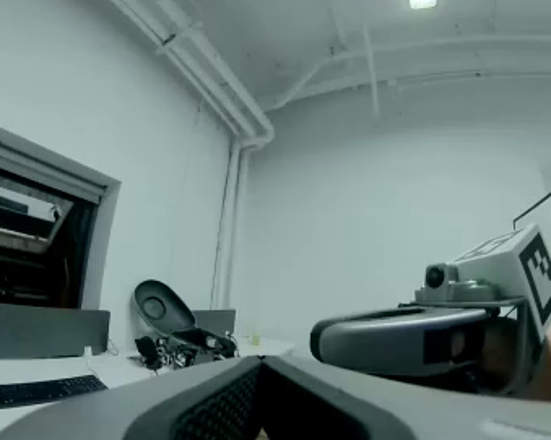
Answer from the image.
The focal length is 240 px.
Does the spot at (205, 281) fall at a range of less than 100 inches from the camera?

Yep.

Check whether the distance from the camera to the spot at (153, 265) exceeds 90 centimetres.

Yep.

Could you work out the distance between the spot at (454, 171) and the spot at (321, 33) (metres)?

Close to 1.848 metres.

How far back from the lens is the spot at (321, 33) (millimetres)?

It's about 2165 millimetres away.

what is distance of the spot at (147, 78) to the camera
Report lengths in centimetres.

About 158.6 centimetres.

